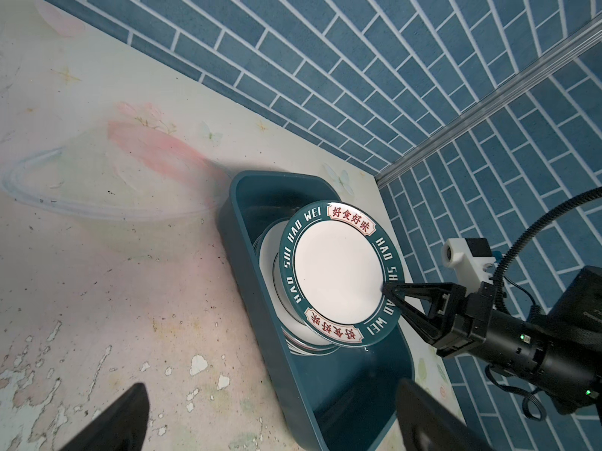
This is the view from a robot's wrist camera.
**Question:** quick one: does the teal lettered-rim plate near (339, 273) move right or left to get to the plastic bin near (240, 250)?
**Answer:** Left

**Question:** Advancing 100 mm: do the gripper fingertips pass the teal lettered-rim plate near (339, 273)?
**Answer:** No

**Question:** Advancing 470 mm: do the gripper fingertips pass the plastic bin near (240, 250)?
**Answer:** Yes

